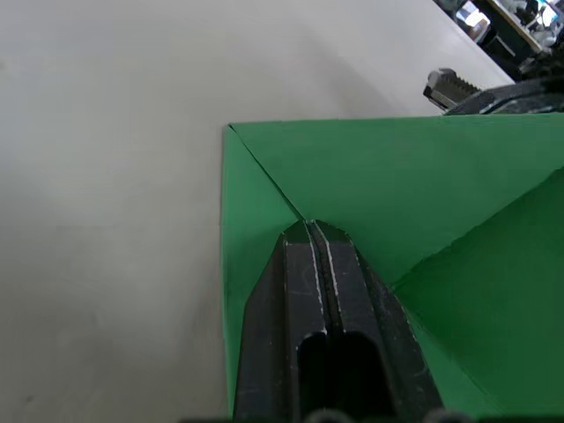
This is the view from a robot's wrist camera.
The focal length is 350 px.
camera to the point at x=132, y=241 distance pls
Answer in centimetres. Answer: ~9.4 cm.
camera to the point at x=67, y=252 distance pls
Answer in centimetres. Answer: ~8.5 cm.
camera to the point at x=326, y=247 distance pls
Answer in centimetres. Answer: ~7.3 cm.
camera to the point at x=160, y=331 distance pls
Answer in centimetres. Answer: ~8.5 cm.
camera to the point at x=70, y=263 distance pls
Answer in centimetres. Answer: ~8.5 cm.
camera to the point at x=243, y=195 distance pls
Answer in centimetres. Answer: ~11.3 cm.
